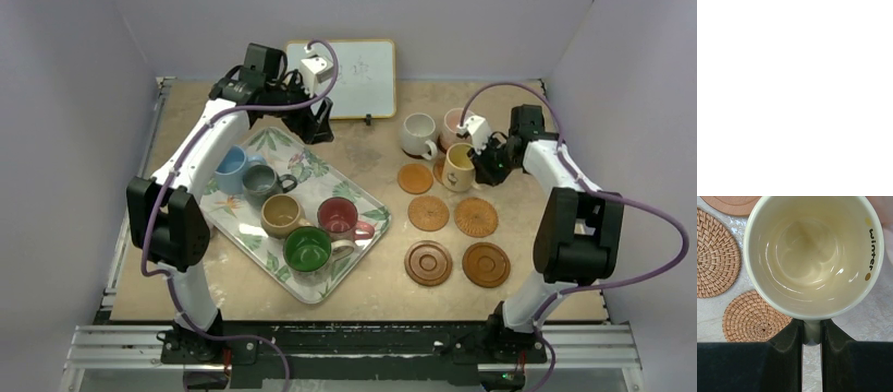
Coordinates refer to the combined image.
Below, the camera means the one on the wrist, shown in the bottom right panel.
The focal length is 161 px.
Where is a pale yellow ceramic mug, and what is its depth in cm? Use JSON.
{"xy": [813, 253], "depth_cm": 18.2}
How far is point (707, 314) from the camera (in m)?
0.204
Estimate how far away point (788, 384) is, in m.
0.064
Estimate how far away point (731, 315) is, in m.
0.201
